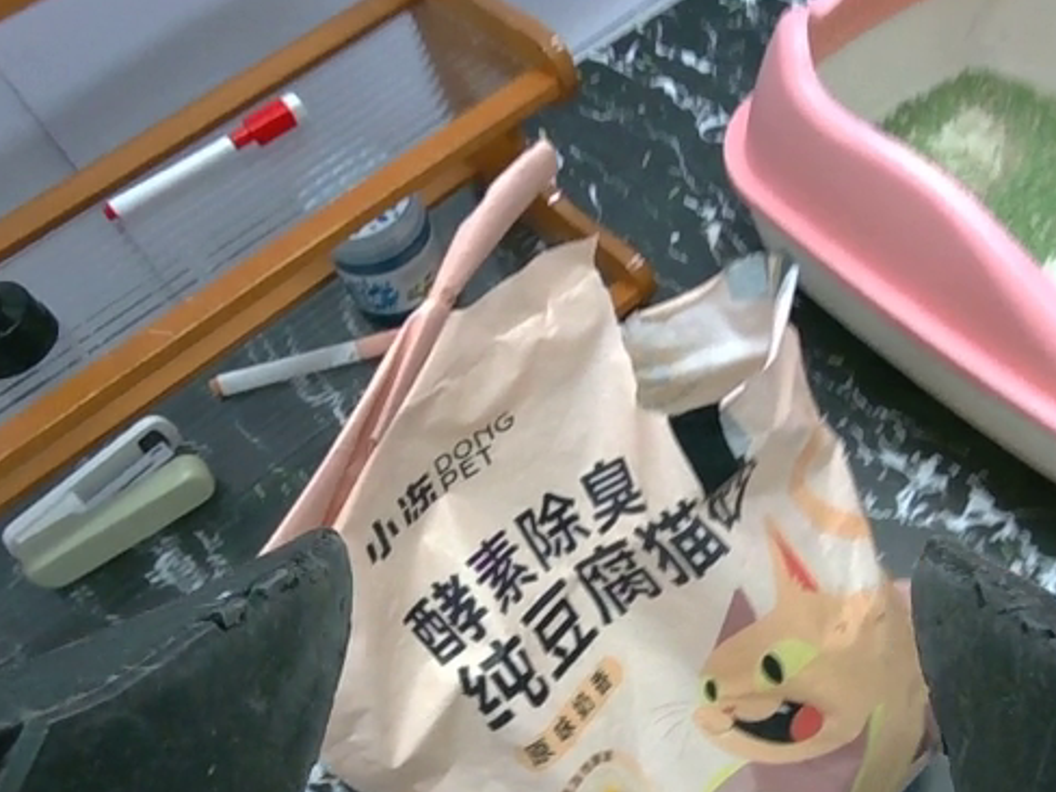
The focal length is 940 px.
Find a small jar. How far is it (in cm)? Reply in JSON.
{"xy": [388, 258], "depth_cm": 54.9}
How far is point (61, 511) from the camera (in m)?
0.51
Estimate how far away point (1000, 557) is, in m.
0.48
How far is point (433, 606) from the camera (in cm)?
30.1
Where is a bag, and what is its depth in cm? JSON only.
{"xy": [630, 691], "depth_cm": 33.2}
